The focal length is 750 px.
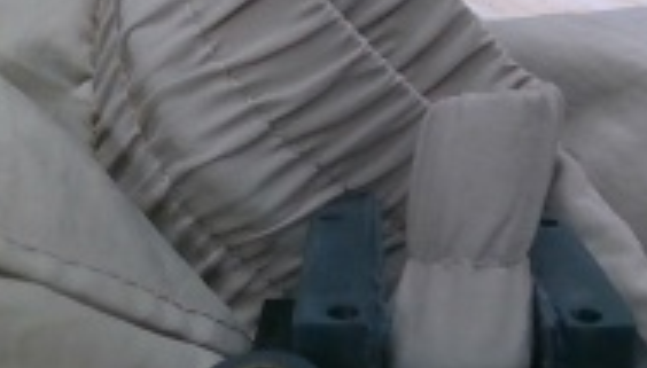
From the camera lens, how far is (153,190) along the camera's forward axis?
118 mm

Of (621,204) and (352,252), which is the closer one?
(352,252)

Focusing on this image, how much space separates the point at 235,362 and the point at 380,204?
1.64 inches

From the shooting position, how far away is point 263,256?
0.117 m

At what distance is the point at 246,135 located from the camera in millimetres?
105

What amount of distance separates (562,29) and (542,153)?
7.1 centimetres

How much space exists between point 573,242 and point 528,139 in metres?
0.015

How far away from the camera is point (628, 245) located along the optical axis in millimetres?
103

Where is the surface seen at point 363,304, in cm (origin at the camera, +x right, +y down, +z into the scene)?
(0.4, 1.3, 7.8)

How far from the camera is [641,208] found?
12.0 centimetres

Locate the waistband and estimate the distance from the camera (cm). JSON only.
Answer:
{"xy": [256, 46], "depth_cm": 10.2}

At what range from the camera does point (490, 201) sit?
3.29 inches

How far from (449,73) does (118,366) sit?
6.0 cm

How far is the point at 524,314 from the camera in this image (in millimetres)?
80

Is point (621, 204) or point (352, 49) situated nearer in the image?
point (352, 49)

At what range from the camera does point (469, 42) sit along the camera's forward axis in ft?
0.354

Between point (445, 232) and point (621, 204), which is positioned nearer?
point (445, 232)

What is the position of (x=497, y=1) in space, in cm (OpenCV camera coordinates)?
(3.9, -4.0, 16.5)
